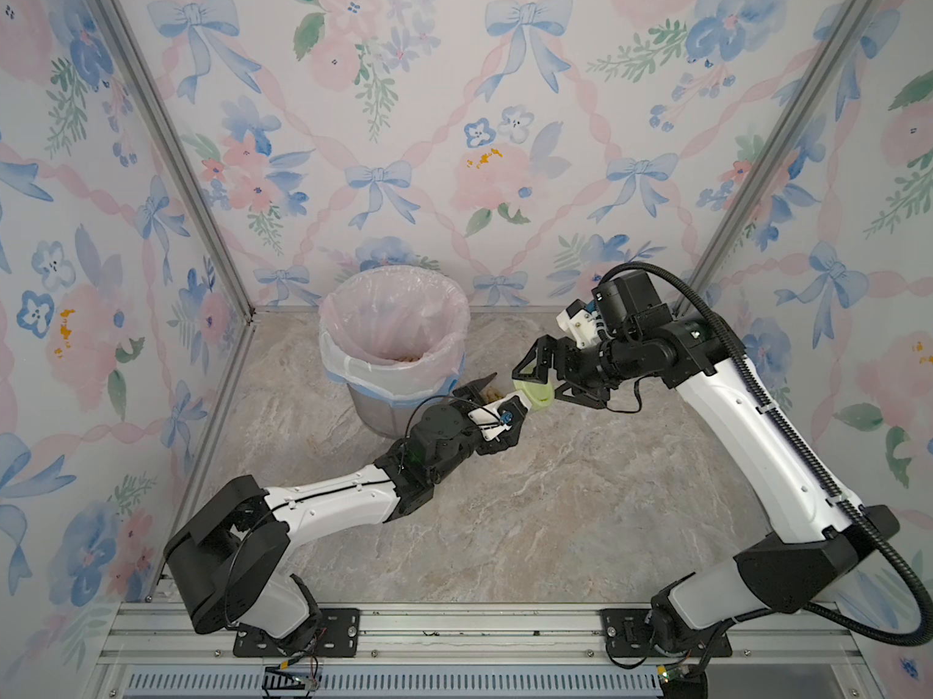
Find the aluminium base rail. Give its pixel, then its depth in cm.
(558, 654), 75.5 cm
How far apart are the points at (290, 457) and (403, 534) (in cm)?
29.3
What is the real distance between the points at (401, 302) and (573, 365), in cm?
42.4
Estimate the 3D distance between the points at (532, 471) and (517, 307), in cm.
50.1
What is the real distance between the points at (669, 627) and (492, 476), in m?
0.387
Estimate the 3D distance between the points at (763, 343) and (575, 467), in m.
0.481
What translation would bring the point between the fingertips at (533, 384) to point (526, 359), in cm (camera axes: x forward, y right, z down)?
-5.0, -2.0, -3.9
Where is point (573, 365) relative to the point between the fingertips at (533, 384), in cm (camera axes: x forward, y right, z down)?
-9.2, 3.5, -3.1
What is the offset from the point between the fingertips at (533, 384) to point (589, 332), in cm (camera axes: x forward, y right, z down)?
-5.3, 6.9, -7.9
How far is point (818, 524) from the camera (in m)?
0.408
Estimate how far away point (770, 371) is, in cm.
95.0
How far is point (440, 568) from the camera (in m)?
0.827
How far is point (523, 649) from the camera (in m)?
0.754
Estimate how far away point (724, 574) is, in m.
0.542
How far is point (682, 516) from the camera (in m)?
0.887
